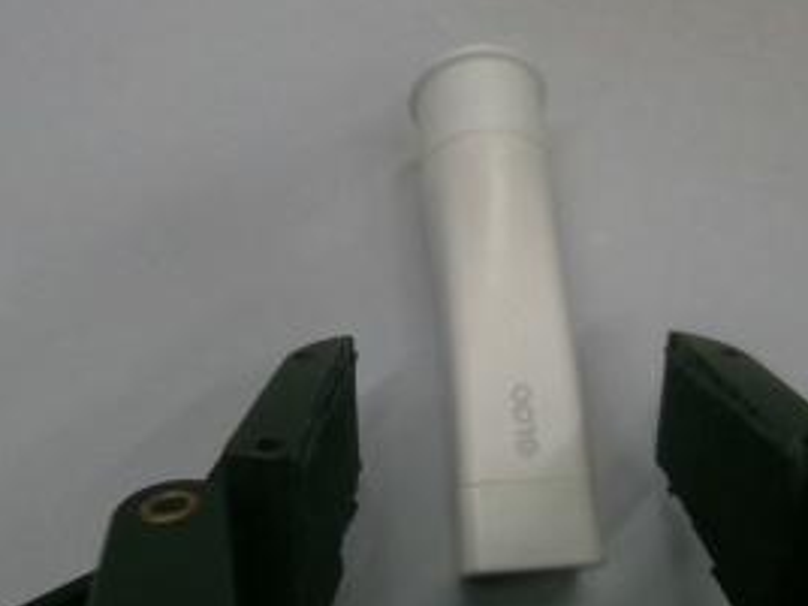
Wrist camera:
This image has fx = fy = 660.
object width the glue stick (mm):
18
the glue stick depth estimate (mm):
102
